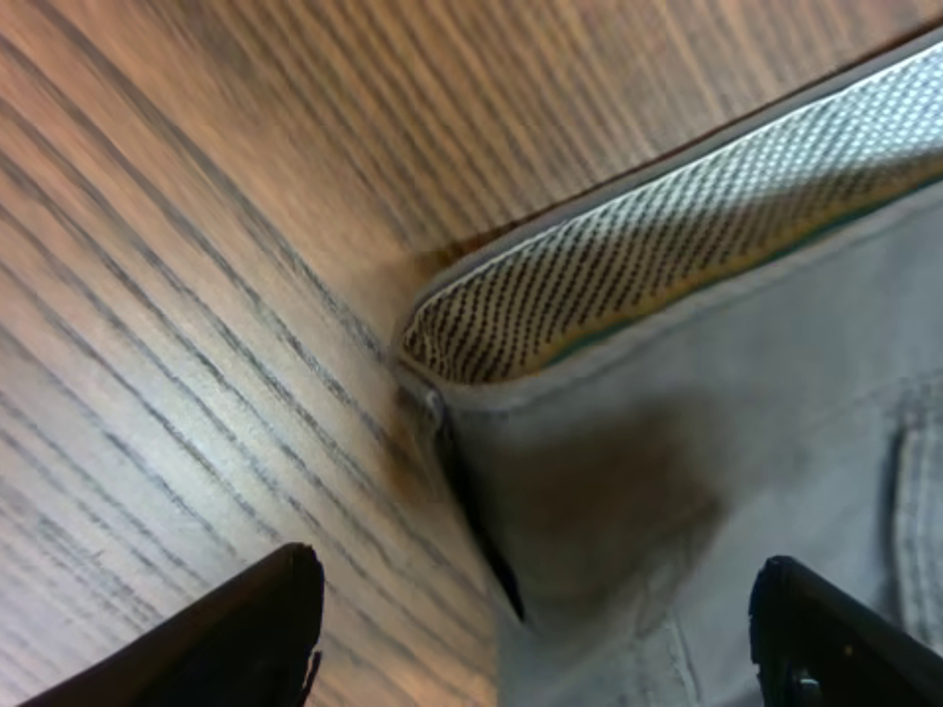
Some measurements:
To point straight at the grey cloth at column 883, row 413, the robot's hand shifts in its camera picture up.
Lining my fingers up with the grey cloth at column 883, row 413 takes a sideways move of 6.1 cm to the right.
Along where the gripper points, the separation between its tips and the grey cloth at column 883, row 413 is 2.7 cm.
